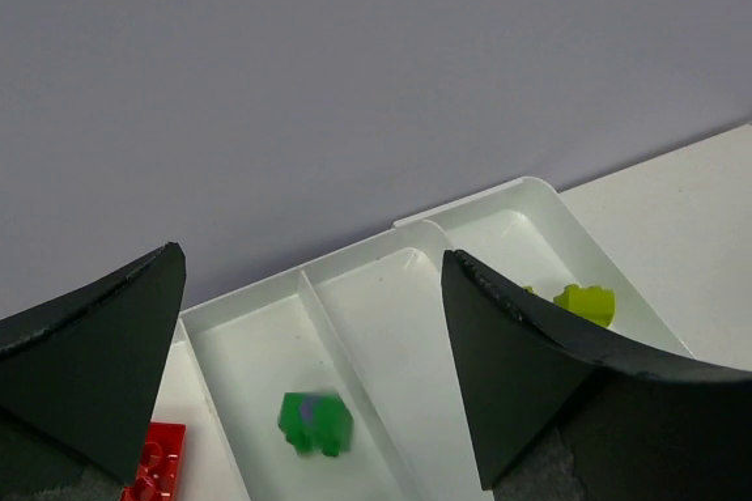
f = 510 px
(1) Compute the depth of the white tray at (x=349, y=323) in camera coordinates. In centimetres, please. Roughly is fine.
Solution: I'd say 35 centimetres.
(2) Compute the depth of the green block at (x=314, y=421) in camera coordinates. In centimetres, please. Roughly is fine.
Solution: I'd say 29 centimetres.
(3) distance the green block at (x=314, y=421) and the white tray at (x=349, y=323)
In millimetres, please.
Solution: Roughly 74 millimetres.
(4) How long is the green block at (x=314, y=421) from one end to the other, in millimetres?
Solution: 44 millimetres end to end.
